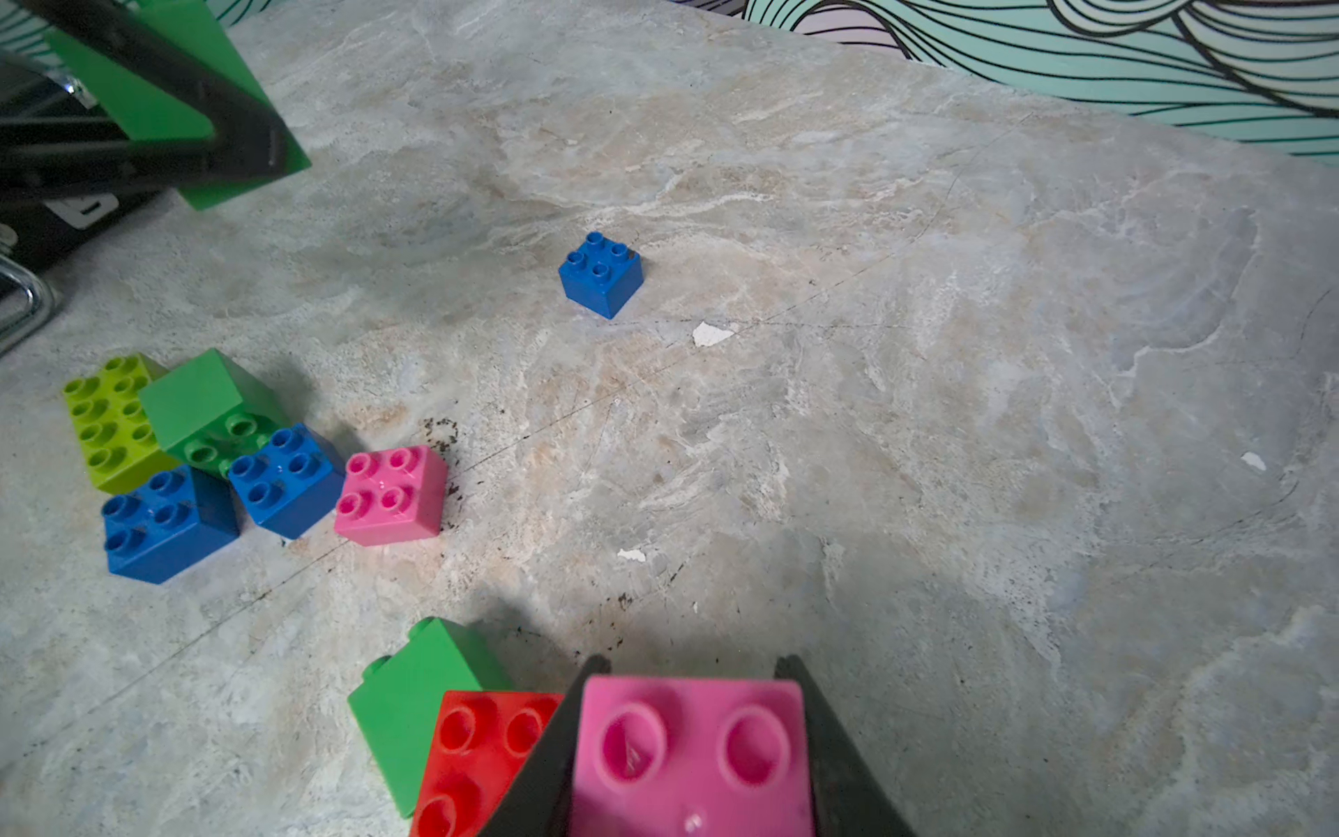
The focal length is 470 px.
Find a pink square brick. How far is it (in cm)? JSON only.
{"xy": [690, 751], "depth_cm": 6.4}
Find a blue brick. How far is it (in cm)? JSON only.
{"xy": [602, 271], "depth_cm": 24.4}
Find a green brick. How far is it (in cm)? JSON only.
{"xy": [443, 660], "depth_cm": 14.5}
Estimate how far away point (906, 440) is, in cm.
21.8
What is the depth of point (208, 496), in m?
0.195
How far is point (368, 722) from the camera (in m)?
0.138
